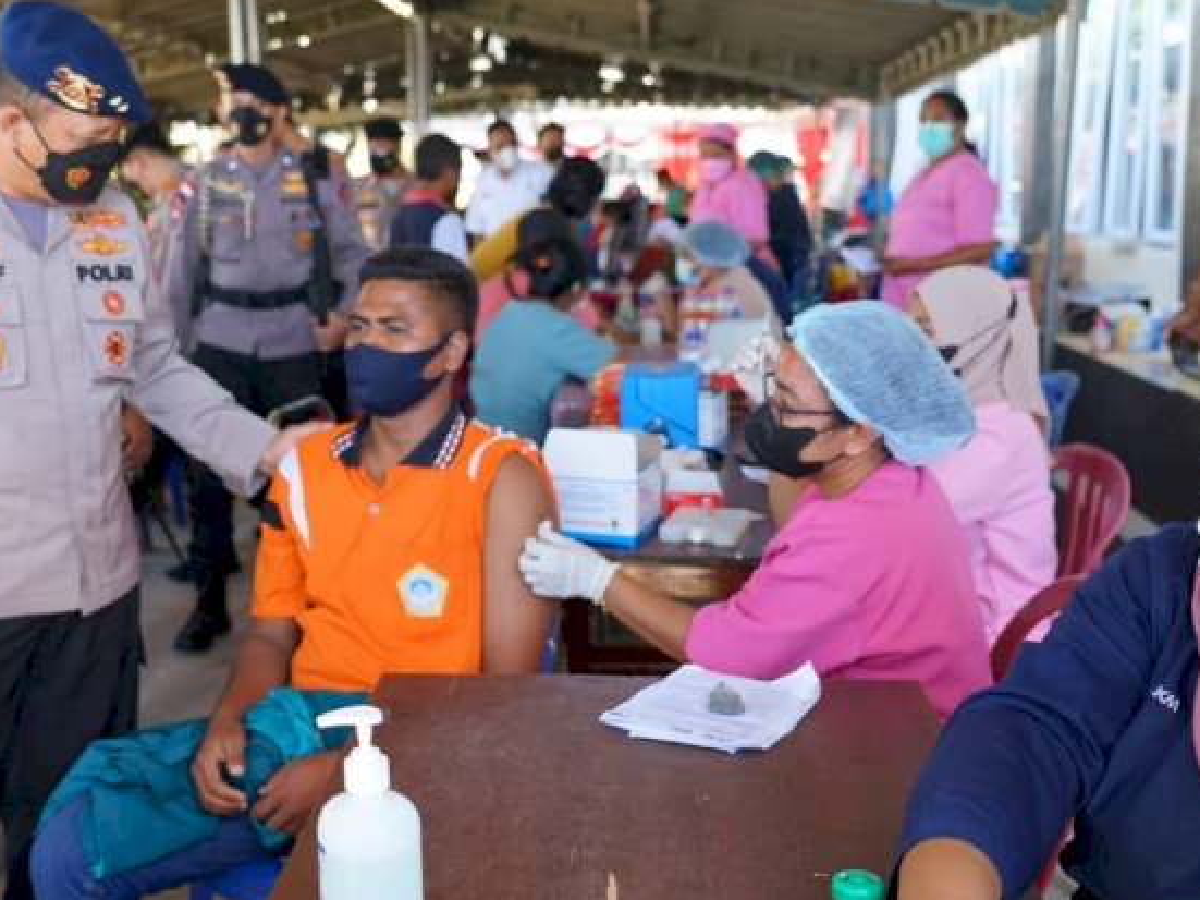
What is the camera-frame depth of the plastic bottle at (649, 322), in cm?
596.1
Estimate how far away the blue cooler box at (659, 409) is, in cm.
378.3
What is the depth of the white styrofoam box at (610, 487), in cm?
293.8
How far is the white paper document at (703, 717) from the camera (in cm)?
188.3
